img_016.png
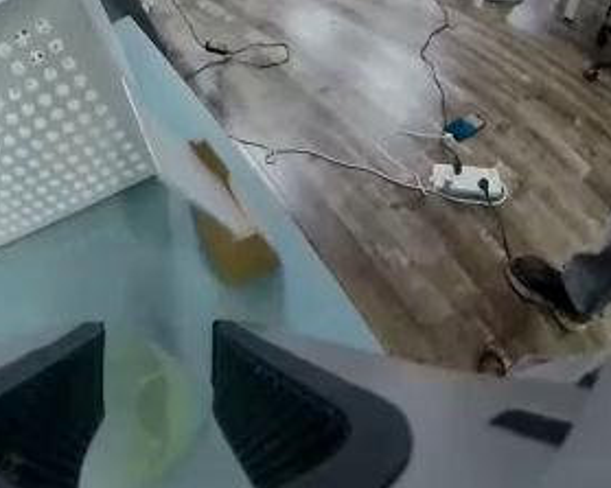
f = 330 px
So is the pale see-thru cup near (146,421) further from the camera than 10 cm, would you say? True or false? True
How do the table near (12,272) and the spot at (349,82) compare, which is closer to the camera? The table near (12,272)
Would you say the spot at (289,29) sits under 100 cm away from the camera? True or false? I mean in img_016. False
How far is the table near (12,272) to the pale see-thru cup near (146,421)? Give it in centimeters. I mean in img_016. Around 21.0 cm
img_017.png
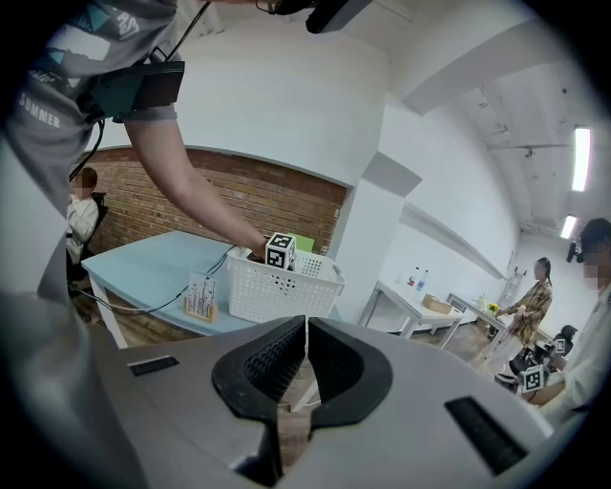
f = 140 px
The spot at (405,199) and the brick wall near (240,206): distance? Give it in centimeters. Around 130.7 cm
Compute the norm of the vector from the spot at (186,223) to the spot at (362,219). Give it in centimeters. Around 137.1 cm
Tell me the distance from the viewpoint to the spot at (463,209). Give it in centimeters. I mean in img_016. Around 112.8 cm
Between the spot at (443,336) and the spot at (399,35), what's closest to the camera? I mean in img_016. The spot at (443,336)
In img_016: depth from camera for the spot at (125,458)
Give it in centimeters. Around 19.6 cm
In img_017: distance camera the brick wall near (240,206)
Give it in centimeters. Around 101.6 cm
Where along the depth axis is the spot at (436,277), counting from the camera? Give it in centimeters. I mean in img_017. Around 144.8 cm
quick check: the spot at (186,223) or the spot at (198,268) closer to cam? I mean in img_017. The spot at (198,268)
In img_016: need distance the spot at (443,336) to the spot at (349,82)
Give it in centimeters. Around 103.2 cm
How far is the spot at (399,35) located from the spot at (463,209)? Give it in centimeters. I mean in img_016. Around 94.7 cm
